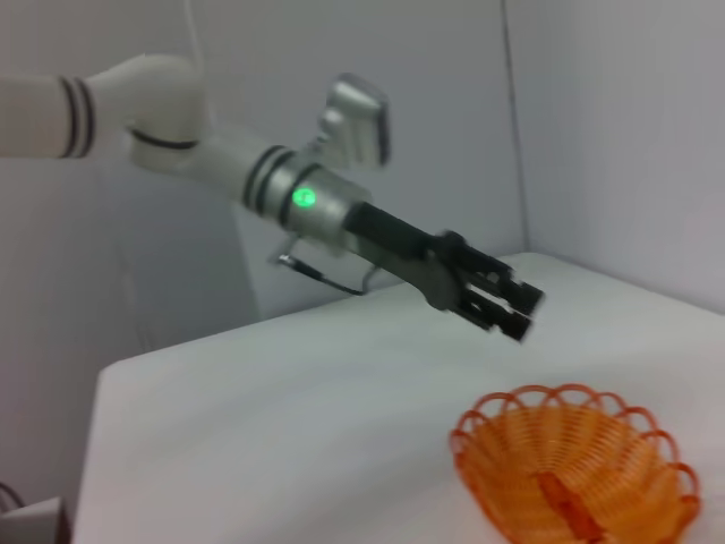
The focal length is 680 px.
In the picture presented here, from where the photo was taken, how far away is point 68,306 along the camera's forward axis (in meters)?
1.228

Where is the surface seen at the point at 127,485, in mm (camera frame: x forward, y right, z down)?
(556, -194, 170)

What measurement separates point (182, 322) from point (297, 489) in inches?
32.16

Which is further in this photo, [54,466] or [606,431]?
[54,466]

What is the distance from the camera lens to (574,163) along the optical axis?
0.847m

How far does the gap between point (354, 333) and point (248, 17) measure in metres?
0.398

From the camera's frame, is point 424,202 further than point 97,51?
No

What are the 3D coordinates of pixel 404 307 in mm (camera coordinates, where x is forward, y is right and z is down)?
(852, 45, 42)

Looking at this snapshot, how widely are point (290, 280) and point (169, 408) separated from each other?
0.899ft

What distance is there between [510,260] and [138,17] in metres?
0.691

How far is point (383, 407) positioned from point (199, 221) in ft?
2.393

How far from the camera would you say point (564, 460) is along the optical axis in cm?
45.7

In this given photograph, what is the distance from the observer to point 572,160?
848 mm

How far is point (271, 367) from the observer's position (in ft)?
2.422

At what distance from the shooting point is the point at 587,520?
0.402m

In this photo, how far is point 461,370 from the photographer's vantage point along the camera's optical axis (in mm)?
649

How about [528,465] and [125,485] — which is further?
[125,485]

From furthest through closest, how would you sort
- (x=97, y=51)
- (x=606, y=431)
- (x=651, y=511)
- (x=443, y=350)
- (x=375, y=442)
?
(x=97, y=51), (x=443, y=350), (x=375, y=442), (x=606, y=431), (x=651, y=511)

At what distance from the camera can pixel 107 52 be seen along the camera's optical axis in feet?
3.571

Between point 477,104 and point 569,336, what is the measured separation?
1.274 ft

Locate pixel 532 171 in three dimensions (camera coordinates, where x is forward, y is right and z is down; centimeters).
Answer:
(94.4, 22.5, -14.0)

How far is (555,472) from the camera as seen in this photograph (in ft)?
1.483

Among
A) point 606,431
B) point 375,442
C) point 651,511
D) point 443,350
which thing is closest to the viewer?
point 651,511
